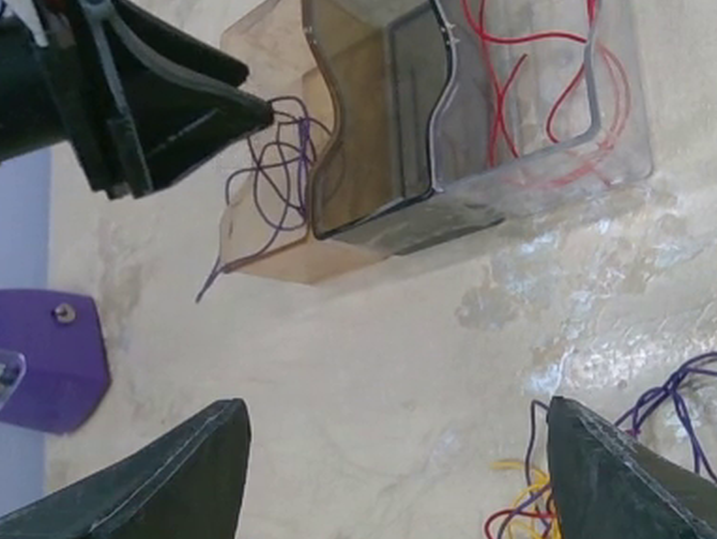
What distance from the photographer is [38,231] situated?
2.779 feet

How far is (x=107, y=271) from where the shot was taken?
0.679m

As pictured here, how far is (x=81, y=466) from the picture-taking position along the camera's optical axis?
65.2 centimetres

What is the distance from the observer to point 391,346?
1.380 feet

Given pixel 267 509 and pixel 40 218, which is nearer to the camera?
pixel 267 509

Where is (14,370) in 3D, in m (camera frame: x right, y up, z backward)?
(-0.281, -0.084, -0.612)

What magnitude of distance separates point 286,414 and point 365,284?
4.01 inches

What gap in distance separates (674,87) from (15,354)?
0.522m

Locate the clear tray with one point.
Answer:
(610,59)

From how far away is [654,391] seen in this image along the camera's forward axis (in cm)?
30.4

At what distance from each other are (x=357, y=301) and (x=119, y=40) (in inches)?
7.87

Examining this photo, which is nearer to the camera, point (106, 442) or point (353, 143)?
point (353, 143)

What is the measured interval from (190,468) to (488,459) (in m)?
0.274

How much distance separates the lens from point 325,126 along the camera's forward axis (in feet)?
1.623

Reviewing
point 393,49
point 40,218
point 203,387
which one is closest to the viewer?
point 393,49

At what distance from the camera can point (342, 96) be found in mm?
426

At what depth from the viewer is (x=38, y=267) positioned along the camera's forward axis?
83.3 centimetres

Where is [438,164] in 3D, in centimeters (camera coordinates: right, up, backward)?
(3.6, 4.7, -33.5)
